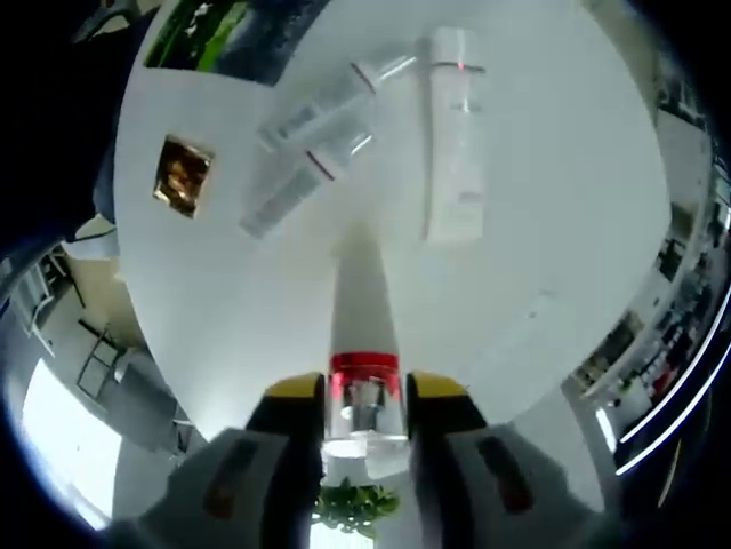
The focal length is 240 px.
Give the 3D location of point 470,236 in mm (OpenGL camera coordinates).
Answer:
(104, 35, -220)

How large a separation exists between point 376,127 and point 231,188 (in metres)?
0.130

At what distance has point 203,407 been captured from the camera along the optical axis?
1.382 feet

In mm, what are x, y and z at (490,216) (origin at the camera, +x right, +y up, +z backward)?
(124, 54, -210)

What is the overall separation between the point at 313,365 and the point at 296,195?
9.66 inches

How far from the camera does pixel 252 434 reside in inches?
2.20

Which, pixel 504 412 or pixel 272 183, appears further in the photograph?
pixel 504 412

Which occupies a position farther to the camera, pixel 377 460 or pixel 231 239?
pixel 377 460

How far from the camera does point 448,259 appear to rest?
0.233 meters

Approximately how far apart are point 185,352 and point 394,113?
0.429m

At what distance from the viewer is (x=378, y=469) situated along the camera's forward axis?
88.8 centimetres

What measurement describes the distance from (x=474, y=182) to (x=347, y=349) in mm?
176

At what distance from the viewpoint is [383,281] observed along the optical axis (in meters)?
0.174

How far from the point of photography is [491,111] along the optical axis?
15.2 centimetres

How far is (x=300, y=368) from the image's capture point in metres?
0.320

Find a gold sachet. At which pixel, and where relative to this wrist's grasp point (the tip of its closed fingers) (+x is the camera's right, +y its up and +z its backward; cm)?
[181,174], offset (-17.7, 14.3, -2.9)

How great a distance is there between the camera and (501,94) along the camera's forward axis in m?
0.141

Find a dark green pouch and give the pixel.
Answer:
(217, 29)

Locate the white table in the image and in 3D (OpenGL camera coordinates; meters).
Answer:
(548, 229), at (0.220, 0.050, -0.222)
